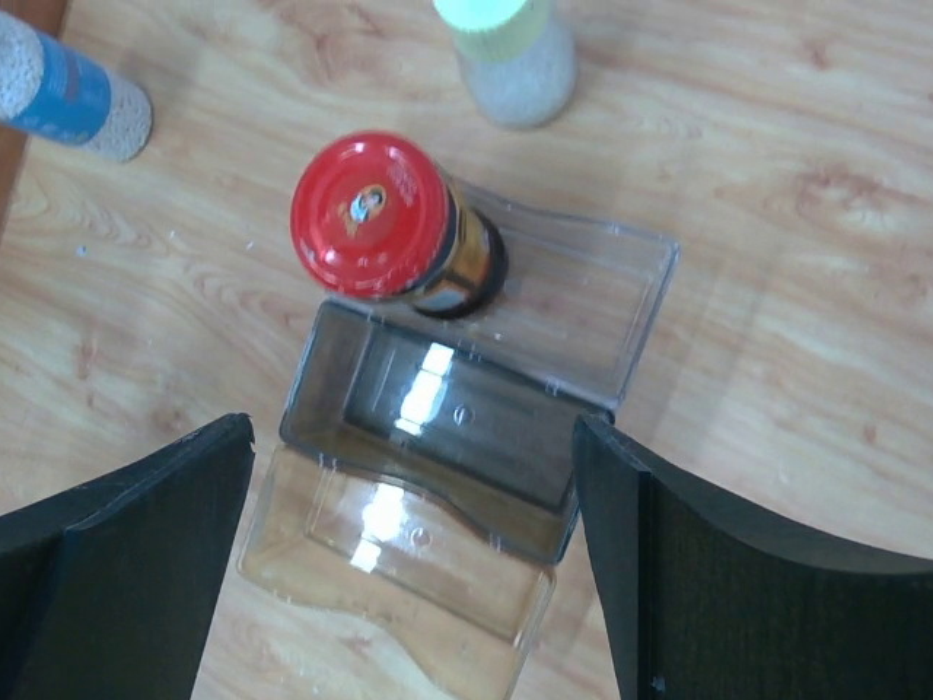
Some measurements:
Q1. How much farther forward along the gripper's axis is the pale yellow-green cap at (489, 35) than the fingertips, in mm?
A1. Roughly 196 millimeters ahead of the tips.

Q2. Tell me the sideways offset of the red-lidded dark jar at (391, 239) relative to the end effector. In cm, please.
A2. Roughly 1.1 centimeters to the left.

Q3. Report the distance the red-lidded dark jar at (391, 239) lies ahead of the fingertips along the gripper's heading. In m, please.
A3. 0.104 meters along the approach axis.

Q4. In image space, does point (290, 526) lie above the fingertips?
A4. No.

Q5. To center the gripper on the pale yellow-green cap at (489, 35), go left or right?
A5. Hmm, right.

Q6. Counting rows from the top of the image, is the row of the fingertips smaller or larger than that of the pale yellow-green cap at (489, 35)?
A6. The row number is larger for the fingertips.

